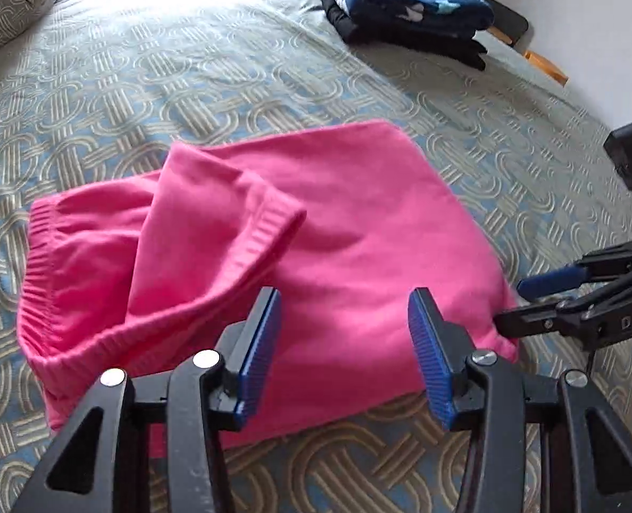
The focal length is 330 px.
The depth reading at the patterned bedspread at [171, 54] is 0.309 m.
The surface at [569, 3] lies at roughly 1.054 m from the camera.
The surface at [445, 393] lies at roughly 0.069 m from the camera.
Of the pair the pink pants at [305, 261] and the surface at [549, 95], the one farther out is the surface at [549, 95].
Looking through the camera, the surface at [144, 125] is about 0.244 m away.
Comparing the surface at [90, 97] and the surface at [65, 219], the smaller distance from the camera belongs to the surface at [65, 219].
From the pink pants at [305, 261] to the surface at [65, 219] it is 0.153 m.
